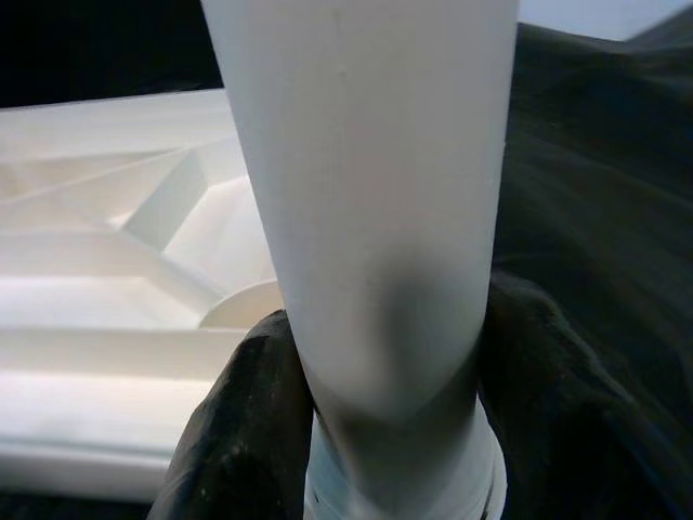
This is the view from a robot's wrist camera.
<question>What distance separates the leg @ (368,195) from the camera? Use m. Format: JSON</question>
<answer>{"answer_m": 0.055}</answer>
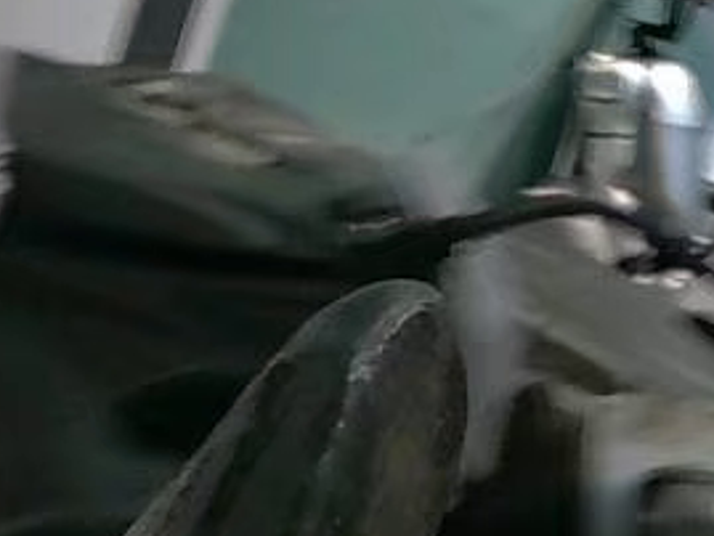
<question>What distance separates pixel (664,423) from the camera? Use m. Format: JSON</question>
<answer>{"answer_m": 0.300}</answer>
